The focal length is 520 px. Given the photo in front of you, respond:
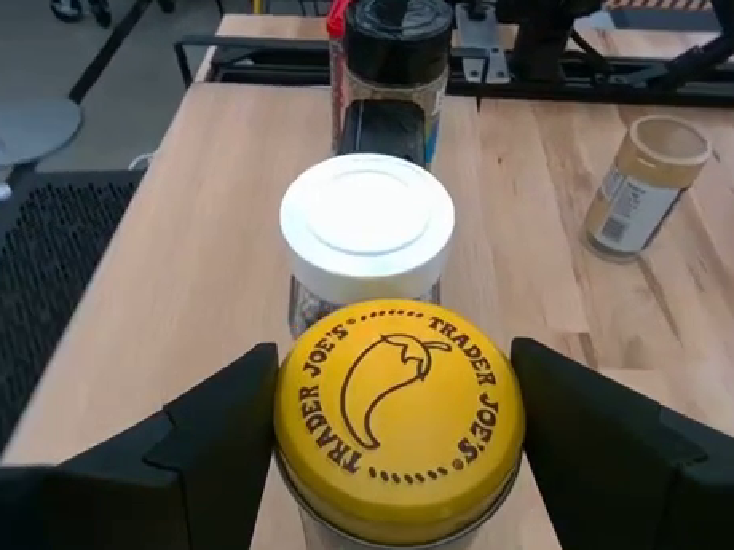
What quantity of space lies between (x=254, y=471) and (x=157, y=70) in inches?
91.15

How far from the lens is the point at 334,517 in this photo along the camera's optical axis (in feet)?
0.299

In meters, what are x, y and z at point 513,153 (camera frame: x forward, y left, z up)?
(0.564, -0.158, 0.132)

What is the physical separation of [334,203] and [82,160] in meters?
1.871

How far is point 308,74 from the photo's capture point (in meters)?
0.617

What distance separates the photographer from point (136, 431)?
67 millimetres

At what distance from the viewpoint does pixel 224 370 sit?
8.8 cm

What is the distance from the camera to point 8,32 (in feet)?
7.329

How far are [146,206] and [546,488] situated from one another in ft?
0.848

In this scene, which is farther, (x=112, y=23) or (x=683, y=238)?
(x=112, y=23)

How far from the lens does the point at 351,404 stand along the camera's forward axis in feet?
0.321

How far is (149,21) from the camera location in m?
2.322

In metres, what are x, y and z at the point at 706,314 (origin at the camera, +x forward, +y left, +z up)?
(0.435, -0.283, -0.033)

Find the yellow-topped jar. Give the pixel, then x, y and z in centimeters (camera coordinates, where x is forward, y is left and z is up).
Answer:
(396, 415), at (9.7, -0.5, -2.6)

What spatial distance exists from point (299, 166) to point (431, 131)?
0.102 metres

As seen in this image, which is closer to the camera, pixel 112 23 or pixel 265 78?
pixel 265 78

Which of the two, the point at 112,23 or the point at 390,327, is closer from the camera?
the point at 390,327

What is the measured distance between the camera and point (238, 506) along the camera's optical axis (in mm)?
76
